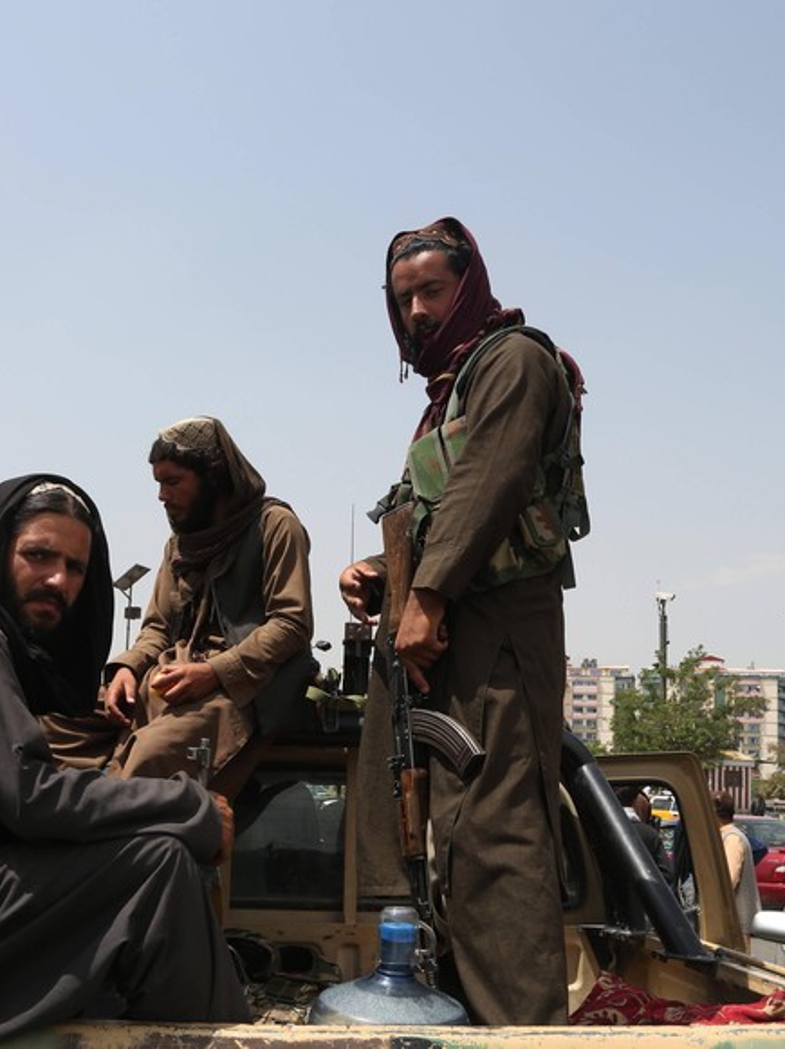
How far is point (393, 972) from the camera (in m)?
2.26
